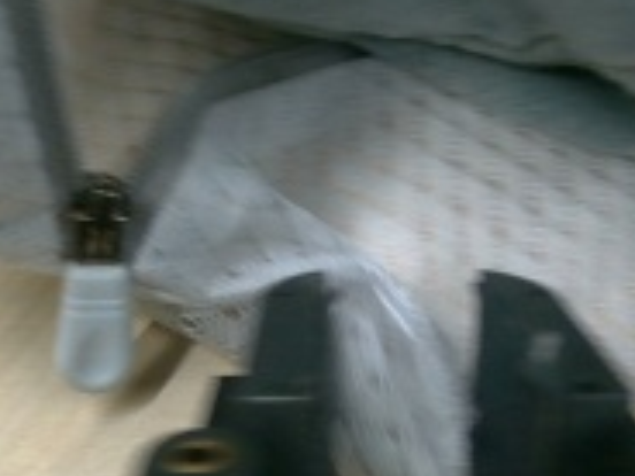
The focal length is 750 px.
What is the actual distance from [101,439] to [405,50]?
0.073 metres

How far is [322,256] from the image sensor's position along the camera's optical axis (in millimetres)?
95

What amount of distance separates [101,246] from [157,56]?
1.53 inches

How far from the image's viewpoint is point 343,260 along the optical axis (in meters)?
0.094

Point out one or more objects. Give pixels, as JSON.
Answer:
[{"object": "mesh", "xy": [509, 198]}]

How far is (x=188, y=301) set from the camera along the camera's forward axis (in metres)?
0.098

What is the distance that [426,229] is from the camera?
4.05 inches

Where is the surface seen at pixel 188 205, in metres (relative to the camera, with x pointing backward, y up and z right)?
(-0.098, 0.004, -0.017)

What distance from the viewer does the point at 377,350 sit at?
0.090 meters

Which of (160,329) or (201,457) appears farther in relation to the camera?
(160,329)

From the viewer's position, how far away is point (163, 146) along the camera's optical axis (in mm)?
104

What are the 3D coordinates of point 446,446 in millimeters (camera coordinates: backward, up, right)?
(-85, -24, 15)

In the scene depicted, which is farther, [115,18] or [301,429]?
[115,18]

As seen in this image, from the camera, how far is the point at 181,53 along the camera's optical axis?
0.120m

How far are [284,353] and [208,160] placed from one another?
0.036m

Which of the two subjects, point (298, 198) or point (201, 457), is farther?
point (298, 198)

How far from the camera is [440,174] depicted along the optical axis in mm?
107

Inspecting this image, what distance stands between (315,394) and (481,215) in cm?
4.6
